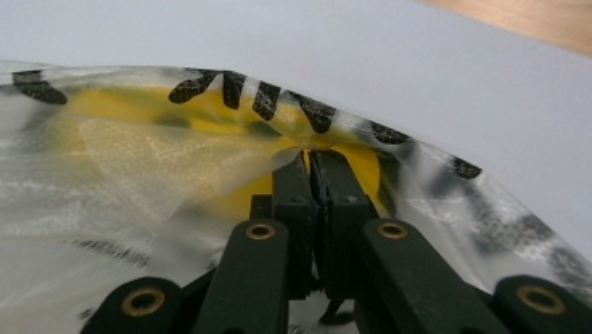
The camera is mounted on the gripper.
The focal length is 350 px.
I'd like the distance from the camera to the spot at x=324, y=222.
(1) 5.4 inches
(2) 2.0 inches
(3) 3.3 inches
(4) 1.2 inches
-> 3
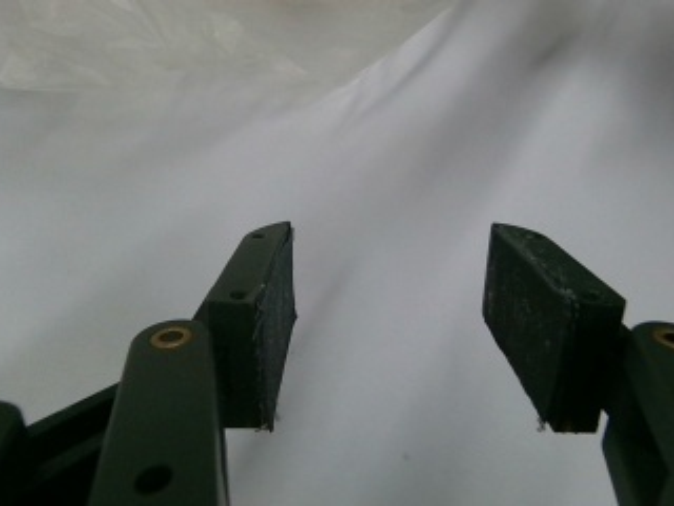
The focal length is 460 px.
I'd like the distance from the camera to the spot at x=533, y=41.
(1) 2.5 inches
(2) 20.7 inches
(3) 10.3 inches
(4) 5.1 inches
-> 3
